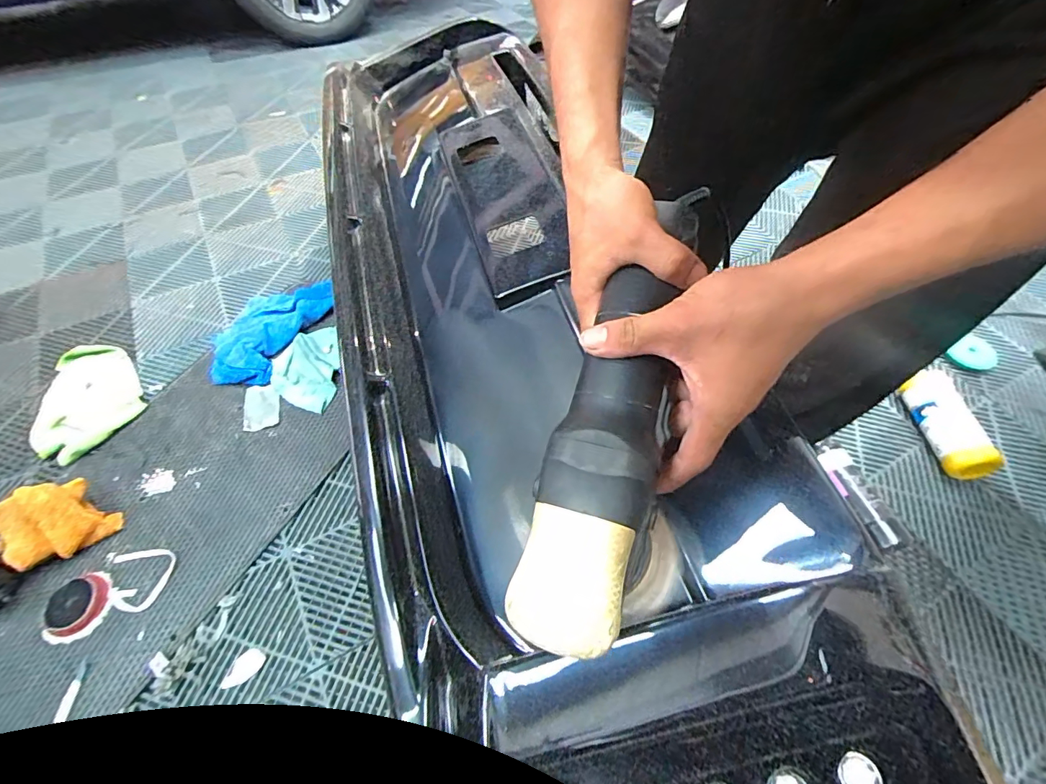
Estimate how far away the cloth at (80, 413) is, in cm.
103.9
